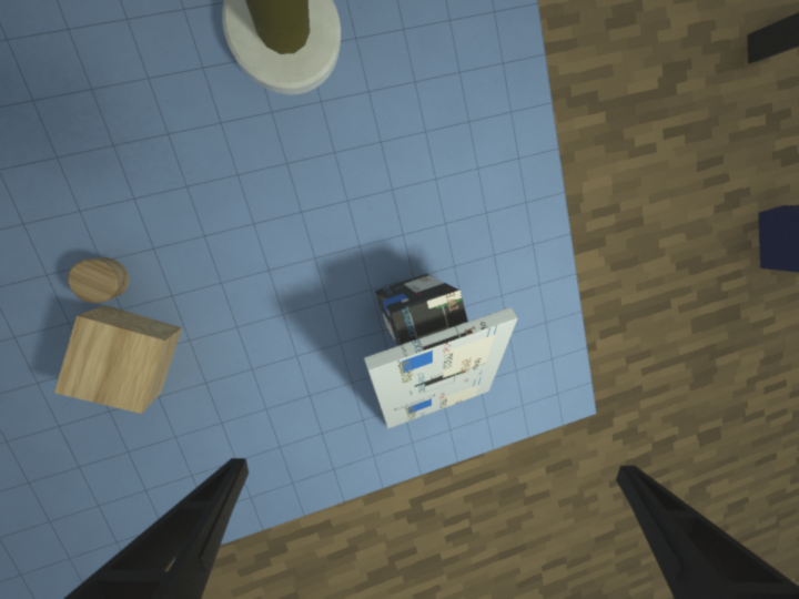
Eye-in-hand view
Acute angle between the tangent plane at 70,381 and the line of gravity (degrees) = 90 degrees
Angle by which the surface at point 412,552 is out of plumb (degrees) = 90 degrees
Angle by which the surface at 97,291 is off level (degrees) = 0 degrees
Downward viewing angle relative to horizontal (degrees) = 75 degrees
